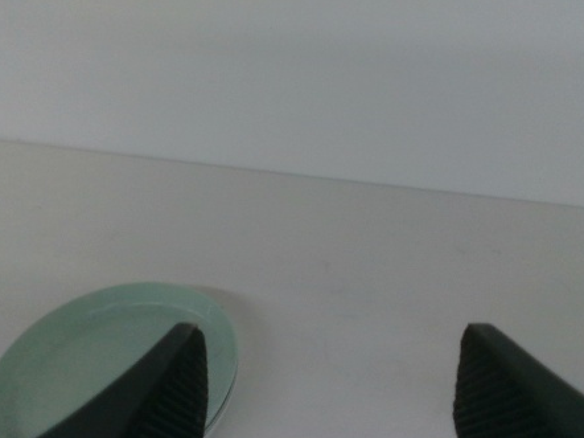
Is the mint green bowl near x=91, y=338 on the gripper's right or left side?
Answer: left
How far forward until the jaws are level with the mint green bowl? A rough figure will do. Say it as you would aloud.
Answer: thirty-three centimetres
